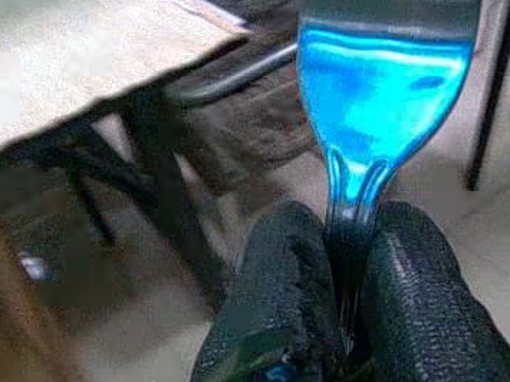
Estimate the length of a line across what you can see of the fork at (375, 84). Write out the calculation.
Real size ≈ 3.1 cm
Endpoints: (300, 84), (461, 84)
Size in pixels = 461 - 300 = 161 px
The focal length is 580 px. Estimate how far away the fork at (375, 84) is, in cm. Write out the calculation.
Depth = focal length · real size / size in pixels = 580 · 3.1 / 161 = 11.2 cm
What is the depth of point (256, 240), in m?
0.082
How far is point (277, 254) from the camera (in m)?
0.075
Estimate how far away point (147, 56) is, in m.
0.343
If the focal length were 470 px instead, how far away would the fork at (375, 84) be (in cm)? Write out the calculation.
Depth = focal length · real size / size in pixels = 470 · 3.1 / 161 = 9.0 cm
